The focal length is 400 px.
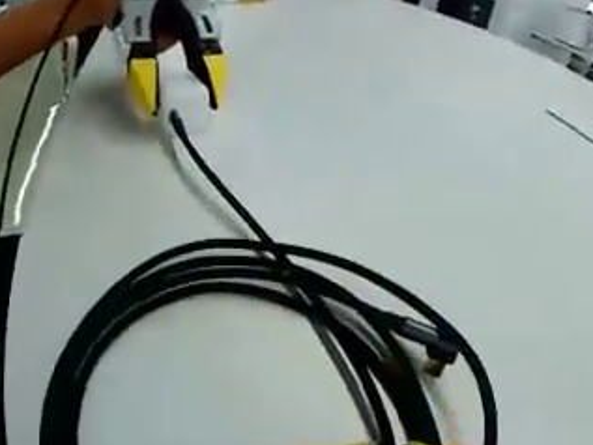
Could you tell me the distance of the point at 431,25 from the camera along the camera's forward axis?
97.1 cm

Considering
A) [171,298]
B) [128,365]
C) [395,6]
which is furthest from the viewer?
[395,6]

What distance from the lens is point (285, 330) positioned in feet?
0.511

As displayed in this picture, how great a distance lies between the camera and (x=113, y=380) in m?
0.132

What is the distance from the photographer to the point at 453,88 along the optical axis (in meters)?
0.452

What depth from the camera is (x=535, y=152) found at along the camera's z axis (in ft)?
1.077

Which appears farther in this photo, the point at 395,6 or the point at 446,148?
the point at 395,6

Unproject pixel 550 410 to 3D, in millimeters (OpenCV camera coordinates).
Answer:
(101, 76, 123)

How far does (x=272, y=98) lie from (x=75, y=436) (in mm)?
313

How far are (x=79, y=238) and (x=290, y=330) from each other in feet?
0.425

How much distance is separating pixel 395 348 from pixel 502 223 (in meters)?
0.132

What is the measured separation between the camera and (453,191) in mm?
249

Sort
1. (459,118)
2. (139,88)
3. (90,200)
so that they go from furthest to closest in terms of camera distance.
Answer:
(459,118)
(139,88)
(90,200)

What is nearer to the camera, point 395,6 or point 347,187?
point 347,187

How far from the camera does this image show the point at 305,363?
14.3cm

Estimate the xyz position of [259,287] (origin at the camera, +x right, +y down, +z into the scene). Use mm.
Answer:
(-17, 28, 171)

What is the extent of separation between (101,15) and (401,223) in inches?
14.28

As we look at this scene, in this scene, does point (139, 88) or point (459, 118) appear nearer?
point (139, 88)

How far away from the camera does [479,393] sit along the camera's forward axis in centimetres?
13.2

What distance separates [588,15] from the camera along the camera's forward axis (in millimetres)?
1944

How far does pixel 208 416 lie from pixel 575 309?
0.187m

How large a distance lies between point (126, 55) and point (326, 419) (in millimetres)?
298

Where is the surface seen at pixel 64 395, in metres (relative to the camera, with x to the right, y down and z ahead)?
(-0.092, 0.059, 0.121)
